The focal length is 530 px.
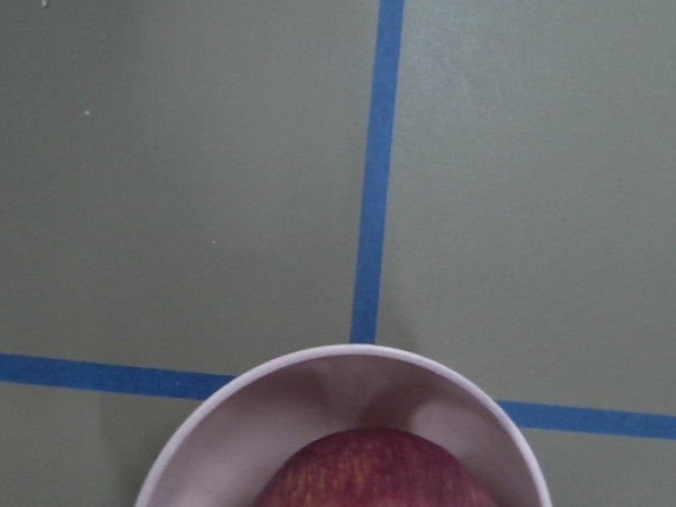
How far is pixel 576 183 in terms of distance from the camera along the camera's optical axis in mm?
223

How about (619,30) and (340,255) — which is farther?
(619,30)

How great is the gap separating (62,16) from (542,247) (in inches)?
8.20

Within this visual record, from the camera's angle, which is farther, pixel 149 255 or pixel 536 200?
pixel 536 200

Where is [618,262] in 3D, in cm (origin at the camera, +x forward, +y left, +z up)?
(22.4, -11.8, -0.4)

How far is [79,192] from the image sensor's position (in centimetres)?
19.5

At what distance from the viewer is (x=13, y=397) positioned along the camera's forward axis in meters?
0.187

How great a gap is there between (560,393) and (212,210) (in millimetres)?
158

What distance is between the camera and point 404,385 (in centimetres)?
17.8

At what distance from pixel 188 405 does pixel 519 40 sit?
19.9 cm

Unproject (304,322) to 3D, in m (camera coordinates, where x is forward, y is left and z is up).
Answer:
(0.203, 0.013, -0.027)

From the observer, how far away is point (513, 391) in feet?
0.701

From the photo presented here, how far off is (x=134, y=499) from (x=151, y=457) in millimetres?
16

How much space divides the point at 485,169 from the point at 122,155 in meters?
0.143

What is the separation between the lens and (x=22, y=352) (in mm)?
189

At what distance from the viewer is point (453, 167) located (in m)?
0.216

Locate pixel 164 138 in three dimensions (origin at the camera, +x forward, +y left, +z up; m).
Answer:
(0.200, 0.066, 0.044)

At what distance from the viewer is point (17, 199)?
19.2 cm

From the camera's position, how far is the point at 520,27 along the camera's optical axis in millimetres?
224

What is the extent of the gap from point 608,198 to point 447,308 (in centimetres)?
8.5
